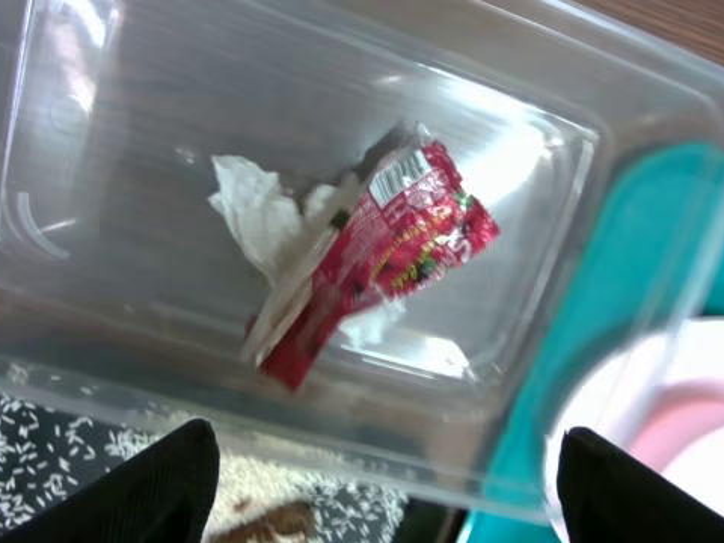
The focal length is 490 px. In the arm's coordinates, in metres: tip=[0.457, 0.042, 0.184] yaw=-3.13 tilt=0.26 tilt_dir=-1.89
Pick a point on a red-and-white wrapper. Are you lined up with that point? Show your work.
Red-and-white wrapper: pixel (382, 258)
Spot straight below the gripper: (364, 288)
Error right in the image ≈ 0.008 m
Error up in the image ≈ 0.013 m
Image right, in the arm's axes = (cos(yaw), sin(yaw)) = (cos(-3.13), sin(-3.13)) = (-1.000, -0.012)
Image up, in the arm's axes = (-sin(yaw), cos(yaw)) = (0.012, -1.000)
Move = error right * image right + error up * image up = 0.008 * (-1.000, -0.012) + 0.013 * (0.012, -1.000) = (-0.008, -0.013) m
Target = tip + move = (0.457, 0.042) + (-0.008, -0.013) = (0.449, 0.029) m
Length of the move = sqrt((-0.008)^2 + (-0.013)^2) = 0.015 m
Lined up (within 0.02 m)? 0.015 < 0.02, so yes
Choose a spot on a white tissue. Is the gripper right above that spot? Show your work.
White tissue: pixel (261, 219)
Spot straight below the gripper: (364, 288)
Error right in the image ≈ -0.052 m
Error up in the image ≈ 0.027 m
Image right, in the arm's axes = (cos(yaw), sin(yaw)) = (cos(-3.13), sin(-3.13)) = (-1.000, -0.012)
Image up, in the arm's axes = (-sin(yaw), cos(yaw)) = (0.012, -1.000)
Move = error right * image right + error up * image up = -0.052 * (-1.000, -0.012) + 0.027 * (0.012, -1.000) = (0.052, -0.026) m
Target = tip + move = (0.457, 0.042) + (0.052, -0.026) = (0.509, 0.016) m
Length of the move = sqrt(0.052^2 + (-0.026)^2) = 0.058 m
Lined up (within 0.02 m)? 0.058 >= 0.02, so no
